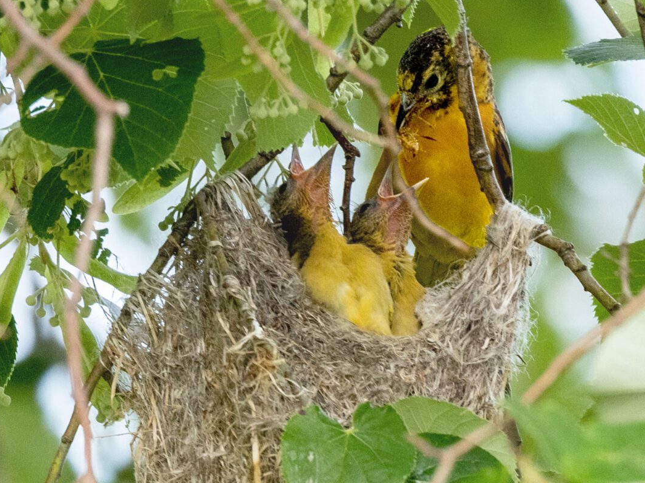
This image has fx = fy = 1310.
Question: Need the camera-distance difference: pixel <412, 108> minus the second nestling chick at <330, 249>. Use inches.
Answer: approx. 3.5 inches

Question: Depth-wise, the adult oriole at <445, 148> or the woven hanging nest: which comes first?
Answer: the woven hanging nest

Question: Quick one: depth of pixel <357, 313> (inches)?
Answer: approx. 17.5 inches

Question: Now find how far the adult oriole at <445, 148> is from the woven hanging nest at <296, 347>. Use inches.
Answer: approx. 7.1 inches

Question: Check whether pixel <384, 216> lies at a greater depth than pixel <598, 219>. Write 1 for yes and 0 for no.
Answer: 0

